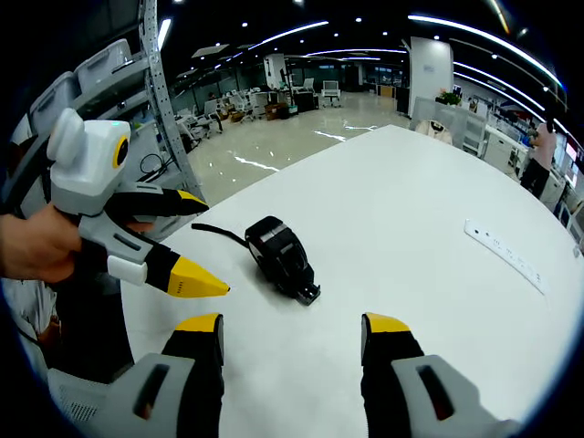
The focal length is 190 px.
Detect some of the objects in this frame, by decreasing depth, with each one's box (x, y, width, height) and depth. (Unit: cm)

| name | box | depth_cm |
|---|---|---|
| cardboard box | [380, 86, 15, 12] | 457.3 |
| office chair | [321, 80, 19, 27] | 435.3 |
| office chair | [233, 95, 22, 26] | 422.0 |
| cardboard box | [265, 103, 22, 17] | 395.3 |
| office chair | [203, 99, 21, 34] | 364.4 |
| office chair | [176, 115, 34, 37] | 342.3 |
| black tape measure | [192, 216, 128, 90] | 20.2 |

